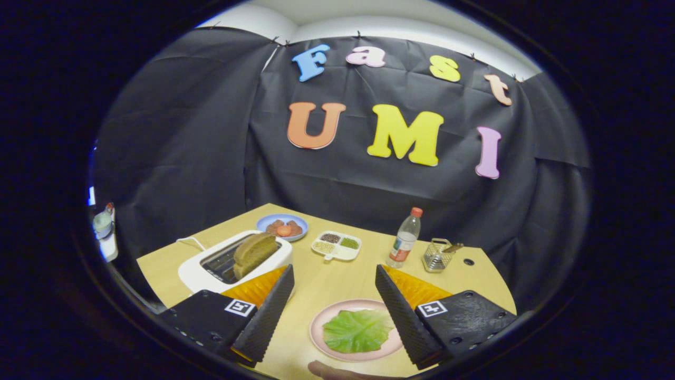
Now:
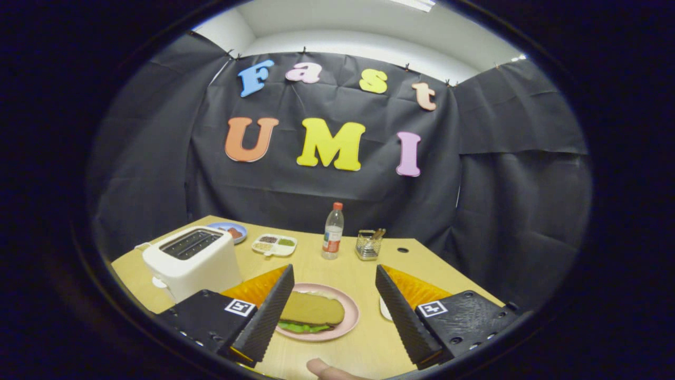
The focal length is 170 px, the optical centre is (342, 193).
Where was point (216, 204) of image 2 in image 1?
[277, 192]
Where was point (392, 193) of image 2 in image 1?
[468, 195]
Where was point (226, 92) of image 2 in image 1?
[282, 78]
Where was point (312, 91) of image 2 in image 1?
[380, 75]
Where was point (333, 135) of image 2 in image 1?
[408, 124]
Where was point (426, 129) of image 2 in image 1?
[506, 126]
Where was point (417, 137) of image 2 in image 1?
[498, 134]
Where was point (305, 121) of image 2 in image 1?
[375, 107]
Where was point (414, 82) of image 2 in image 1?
[484, 73]
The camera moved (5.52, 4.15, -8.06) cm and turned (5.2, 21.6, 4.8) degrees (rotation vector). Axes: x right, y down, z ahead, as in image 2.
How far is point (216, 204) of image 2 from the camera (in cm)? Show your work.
In image 1: (277, 192)
Lens distortion: too large to triangulate
Depth by eye: about 81.2 cm
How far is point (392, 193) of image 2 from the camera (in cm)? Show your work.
In image 1: (468, 195)
Lens distortion: too large to triangulate
Depth by eye: about 97.0 cm
